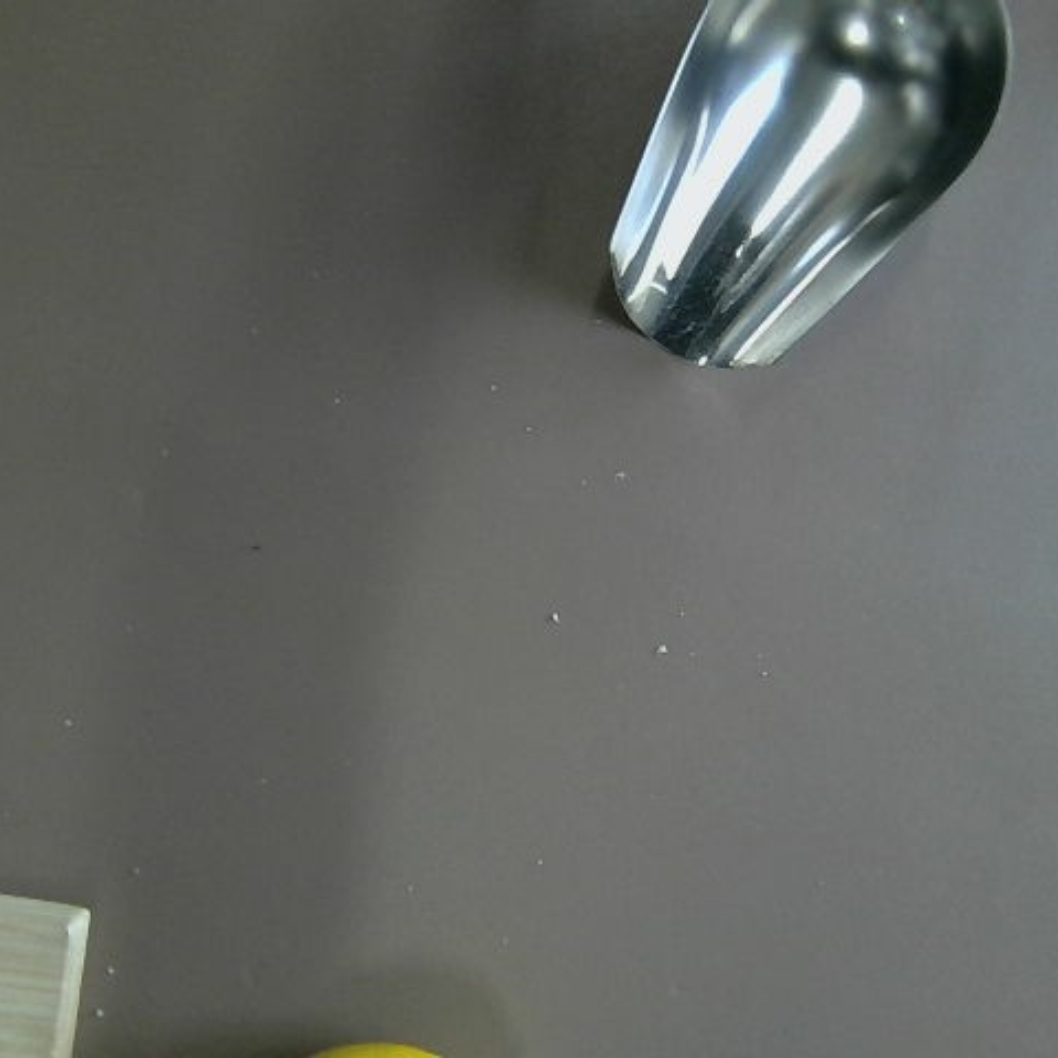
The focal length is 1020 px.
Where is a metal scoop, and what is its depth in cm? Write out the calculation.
Pixel: (818, 120)
Edge pixels: (663, 104), (919, 211)
Size in the image = sqrt((919 - 663)^2 + (211 - 104)^2) = 277 px
Physical size ≈ 9.4 cm
Distance from the camera = focal length * physical size / size in the image = 1020 * 9.4 / 277 = 34.6 cm
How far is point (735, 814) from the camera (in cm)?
36.7
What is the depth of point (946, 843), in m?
0.372
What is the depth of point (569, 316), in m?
0.356
